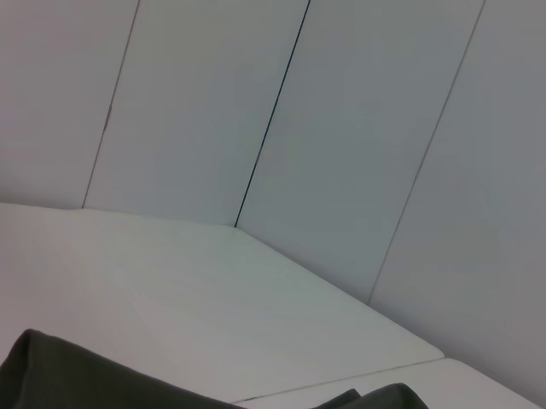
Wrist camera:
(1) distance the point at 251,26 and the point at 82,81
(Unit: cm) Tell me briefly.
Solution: Around 39.1 centimetres, point to point.
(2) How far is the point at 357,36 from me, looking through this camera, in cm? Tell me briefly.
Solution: Roughly 112.2 centimetres.
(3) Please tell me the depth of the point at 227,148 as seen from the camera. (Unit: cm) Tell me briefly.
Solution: Looks like 119.6 centimetres.
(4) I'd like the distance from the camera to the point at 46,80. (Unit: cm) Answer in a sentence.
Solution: I'd estimate 88.3 centimetres.
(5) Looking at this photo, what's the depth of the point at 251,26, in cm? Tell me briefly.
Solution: 112.5 centimetres.
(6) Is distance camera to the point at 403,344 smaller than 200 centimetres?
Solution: Yes.
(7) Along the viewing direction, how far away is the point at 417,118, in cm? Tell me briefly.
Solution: Looks like 102.1 centimetres.
